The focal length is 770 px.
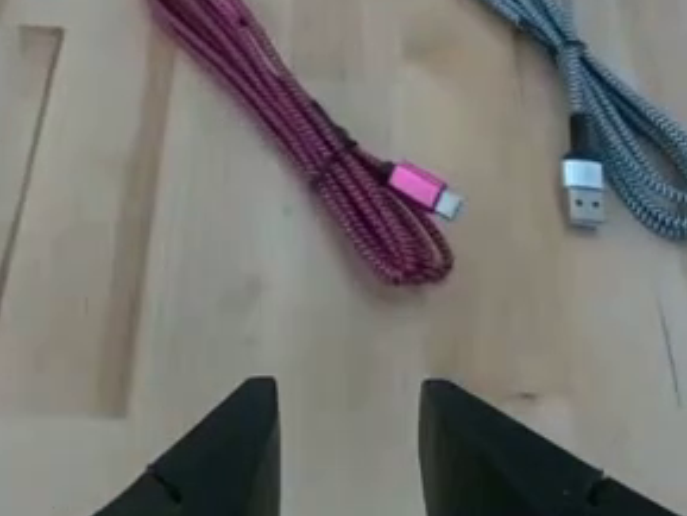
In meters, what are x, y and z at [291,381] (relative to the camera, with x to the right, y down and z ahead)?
(-0.016, 0.037, 0.229)

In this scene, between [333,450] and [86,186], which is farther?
[86,186]

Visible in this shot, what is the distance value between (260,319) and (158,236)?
0.147 ft

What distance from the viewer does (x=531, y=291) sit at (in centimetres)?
25.4

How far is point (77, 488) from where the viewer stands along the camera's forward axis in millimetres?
205

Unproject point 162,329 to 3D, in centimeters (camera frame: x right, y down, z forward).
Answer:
(-5.6, 2.2, 23.2)

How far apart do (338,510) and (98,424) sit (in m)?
0.072

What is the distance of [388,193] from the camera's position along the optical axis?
25.1cm

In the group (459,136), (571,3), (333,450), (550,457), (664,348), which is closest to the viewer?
(550,457)

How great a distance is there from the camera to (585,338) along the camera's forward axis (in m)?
0.247

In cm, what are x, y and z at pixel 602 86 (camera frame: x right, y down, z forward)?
(9.4, -6.2, 29.0)

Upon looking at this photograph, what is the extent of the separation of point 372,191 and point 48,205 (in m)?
0.107

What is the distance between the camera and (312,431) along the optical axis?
0.222 metres

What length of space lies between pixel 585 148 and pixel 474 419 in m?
0.205

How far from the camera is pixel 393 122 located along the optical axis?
284mm

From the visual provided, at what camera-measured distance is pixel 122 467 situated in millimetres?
210

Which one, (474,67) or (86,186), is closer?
(86,186)

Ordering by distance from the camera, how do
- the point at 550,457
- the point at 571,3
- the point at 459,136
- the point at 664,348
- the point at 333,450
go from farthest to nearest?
the point at 571,3, the point at 459,136, the point at 664,348, the point at 333,450, the point at 550,457

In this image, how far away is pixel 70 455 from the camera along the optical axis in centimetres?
20.9

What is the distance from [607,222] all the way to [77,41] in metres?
0.205

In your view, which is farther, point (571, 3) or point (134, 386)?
point (571, 3)

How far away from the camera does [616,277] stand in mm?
261

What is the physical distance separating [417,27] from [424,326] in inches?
5.20
